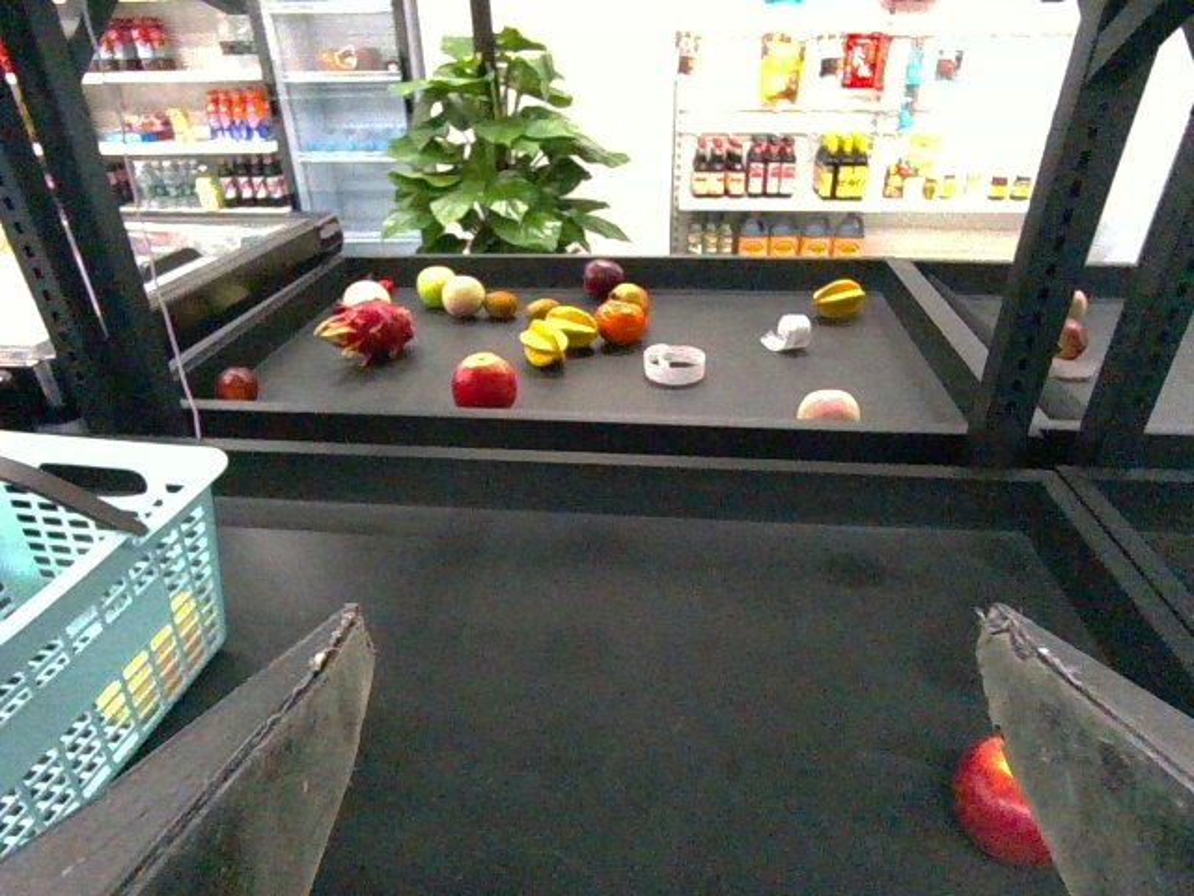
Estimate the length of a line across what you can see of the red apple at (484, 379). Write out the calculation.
Actual size ≈ 9.1 cm
Edge pixels: (452, 379), (515, 379)
Size in pixels = 515 − 452 = 63 px
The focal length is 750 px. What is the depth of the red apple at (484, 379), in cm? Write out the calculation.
Distance = focal length × actual size / size in pixels = 750 × 9.1 / 63 = 108.3 cm
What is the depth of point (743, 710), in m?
0.63
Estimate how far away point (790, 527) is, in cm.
83.5
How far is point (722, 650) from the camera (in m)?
0.68
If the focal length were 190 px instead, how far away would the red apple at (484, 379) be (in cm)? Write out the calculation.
Distance = focal length × actual size / size in pixels = 190 × 9.1 / 63 = 27.4 cm
